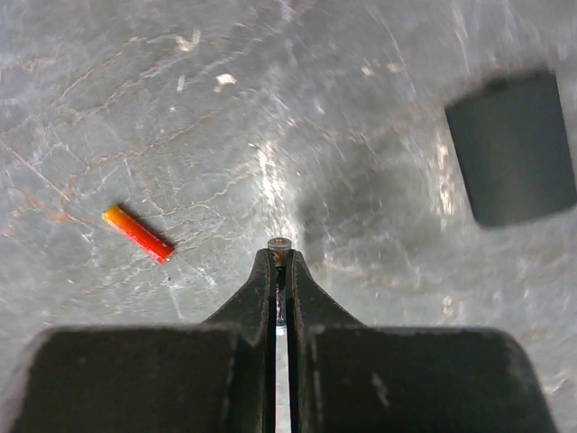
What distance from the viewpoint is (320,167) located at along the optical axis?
0.545 feet

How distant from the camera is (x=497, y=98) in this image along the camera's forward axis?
13.6cm

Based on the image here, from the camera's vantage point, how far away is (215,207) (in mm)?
186

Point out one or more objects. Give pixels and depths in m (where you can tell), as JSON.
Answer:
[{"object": "thin dark battery", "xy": [279, 244]}, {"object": "red-orange battery", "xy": [137, 233], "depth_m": 0.193}]

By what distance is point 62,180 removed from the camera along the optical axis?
204 mm

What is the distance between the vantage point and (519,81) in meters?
0.134

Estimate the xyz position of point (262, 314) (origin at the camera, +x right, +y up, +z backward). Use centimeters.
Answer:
(-0.6, -2.4, -8.5)

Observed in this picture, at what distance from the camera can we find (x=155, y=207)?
0.195m

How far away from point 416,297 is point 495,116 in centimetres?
8.9

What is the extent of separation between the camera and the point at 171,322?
8.59 inches

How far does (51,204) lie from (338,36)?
189 millimetres

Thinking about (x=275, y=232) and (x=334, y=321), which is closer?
(x=334, y=321)

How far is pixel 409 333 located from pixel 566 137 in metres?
0.146

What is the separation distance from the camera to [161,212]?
0.195m

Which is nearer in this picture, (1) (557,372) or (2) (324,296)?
(2) (324,296)

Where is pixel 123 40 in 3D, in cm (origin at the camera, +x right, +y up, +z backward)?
(-7.9, 8.6, -17.0)

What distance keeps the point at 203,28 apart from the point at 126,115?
6.0 cm

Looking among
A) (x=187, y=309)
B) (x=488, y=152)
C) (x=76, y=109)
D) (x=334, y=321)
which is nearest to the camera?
(x=334, y=321)
